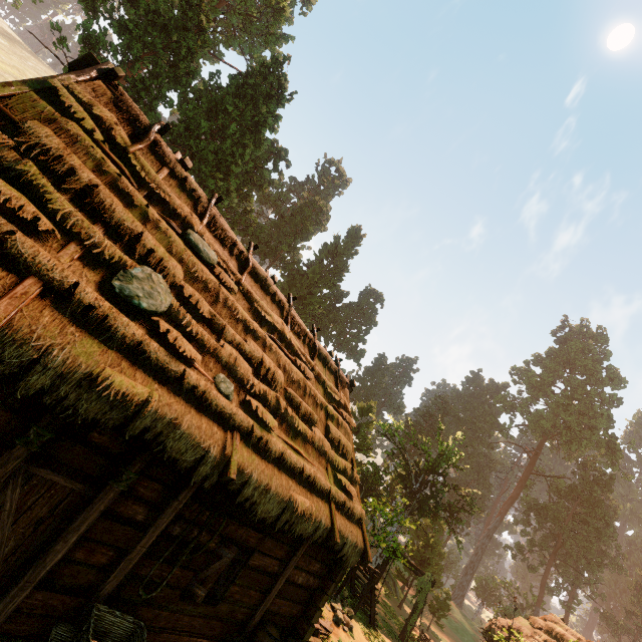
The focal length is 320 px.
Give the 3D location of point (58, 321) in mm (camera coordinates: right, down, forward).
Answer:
(-3387, 6, 4145)

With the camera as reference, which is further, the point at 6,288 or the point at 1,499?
the point at 1,499

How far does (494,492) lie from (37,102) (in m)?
81.9

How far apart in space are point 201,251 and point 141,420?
13.1ft

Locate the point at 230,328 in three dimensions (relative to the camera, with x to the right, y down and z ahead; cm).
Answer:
(-207, 17, 734)

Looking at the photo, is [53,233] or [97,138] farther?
[97,138]

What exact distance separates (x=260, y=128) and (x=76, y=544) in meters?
35.8

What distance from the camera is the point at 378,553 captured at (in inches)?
1049

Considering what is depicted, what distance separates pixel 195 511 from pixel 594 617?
10270 centimetres

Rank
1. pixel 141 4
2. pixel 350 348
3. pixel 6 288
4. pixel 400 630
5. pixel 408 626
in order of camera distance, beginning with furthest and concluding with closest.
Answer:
pixel 350 348, pixel 141 4, pixel 400 630, pixel 408 626, pixel 6 288

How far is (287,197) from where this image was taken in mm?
55438

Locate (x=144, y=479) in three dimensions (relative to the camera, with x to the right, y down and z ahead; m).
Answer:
(-2.93, 2.64, 5.34)

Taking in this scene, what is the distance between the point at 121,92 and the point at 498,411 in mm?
72584

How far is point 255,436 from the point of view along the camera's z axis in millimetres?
6641

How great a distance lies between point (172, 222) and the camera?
7031mm

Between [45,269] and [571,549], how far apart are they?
6811 centimetres

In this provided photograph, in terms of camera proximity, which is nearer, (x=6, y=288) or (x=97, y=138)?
(x=6, y=288)

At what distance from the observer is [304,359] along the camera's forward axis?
34.3ft

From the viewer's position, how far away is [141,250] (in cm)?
583

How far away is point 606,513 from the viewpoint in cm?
4544

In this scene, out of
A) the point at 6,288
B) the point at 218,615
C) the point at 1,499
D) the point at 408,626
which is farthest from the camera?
the point at 408,626

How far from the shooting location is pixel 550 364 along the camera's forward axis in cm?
5619

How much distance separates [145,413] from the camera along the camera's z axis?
4613 mm
